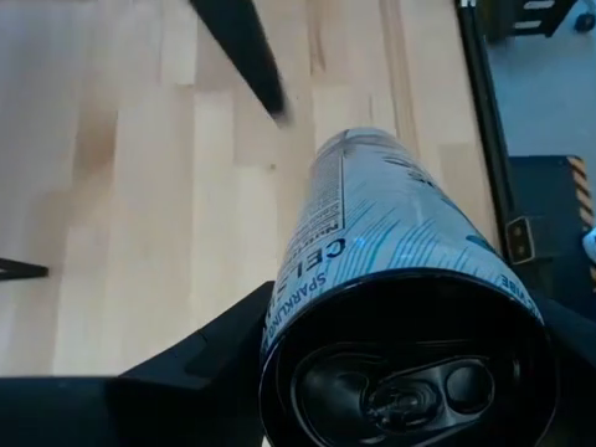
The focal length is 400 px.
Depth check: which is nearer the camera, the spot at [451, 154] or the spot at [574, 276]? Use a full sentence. Comparing the spot at [451, 154] with the spot at [574, 276], the nearer to the camera is the spot at [451, 154].
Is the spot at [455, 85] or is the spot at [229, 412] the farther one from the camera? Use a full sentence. Between the spot at [455, 85] and the spot at [229, 412], the object deeper in the scene is the spot at [455, 85].
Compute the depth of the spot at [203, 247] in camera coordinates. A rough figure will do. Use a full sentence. From the viewpoint of this photo, the spot at [203, 247] is 45 cm away.
